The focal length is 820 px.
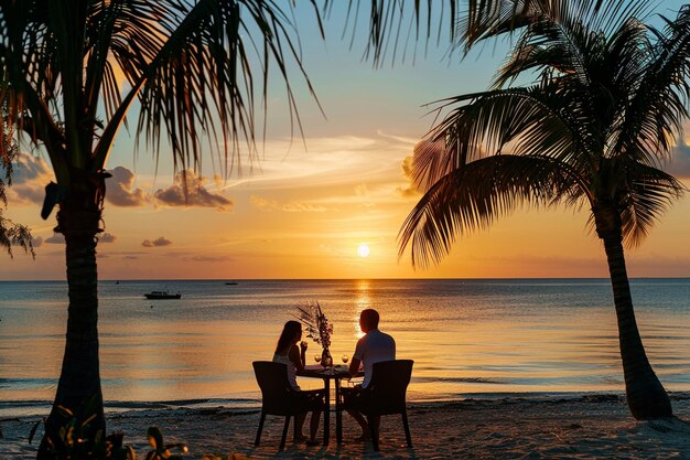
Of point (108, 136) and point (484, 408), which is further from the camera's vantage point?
point (484, 408)

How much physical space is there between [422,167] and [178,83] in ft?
21.1

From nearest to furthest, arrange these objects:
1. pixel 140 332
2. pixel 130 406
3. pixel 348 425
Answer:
pixel 348 425
pixel 130 406
pixel 140 332

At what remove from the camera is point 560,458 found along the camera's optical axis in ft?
25.6

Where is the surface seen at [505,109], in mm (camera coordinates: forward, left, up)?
(9188, -1796, 1345)

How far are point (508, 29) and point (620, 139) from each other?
1835 millimetres

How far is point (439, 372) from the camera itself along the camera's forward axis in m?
22.7

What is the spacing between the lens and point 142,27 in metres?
6.16

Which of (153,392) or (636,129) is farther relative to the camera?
(153,392)

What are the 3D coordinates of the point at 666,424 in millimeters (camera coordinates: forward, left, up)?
(9539, -3735, -2255)

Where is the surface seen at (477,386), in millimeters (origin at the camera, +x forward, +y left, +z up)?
(19438, -3146, -3708)

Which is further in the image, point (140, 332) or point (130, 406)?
point (140, 332)

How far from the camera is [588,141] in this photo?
9.55 m

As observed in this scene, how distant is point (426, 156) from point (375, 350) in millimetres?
3163

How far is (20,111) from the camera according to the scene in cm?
457

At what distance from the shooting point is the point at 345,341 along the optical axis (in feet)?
127

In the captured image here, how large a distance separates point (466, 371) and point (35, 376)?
1199 centimetres

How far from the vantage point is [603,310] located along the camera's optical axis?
7394 centimetres

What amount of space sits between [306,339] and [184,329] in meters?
14.7

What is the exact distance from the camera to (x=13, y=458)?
8.55 meters

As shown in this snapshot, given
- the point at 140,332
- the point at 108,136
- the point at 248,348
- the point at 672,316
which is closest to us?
the point at 108,136

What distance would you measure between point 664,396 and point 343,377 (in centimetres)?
405

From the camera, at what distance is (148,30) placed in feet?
20.1
